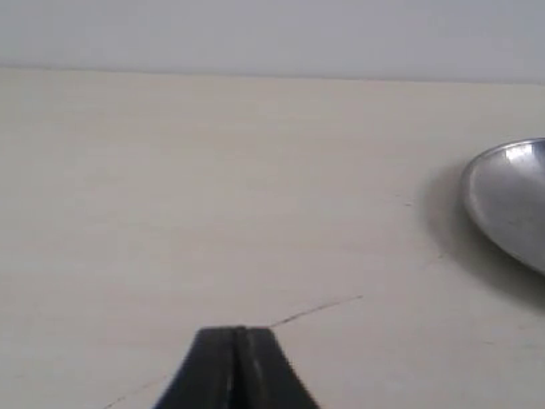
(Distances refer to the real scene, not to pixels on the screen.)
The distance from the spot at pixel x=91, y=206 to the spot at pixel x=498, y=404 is 0.30 m.
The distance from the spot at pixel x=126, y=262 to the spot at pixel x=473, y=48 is 0.43 m.
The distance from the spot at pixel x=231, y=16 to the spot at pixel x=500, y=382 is 0.44 m.
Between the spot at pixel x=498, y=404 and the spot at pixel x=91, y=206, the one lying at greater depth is the spot at pixel x=91, y=206.
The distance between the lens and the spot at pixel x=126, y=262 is 0.42 m.
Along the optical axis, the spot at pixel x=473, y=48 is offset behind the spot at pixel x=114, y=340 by 0.30 m.
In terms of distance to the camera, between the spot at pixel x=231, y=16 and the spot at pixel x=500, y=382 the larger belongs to the spot at pixel x=231, y=16.
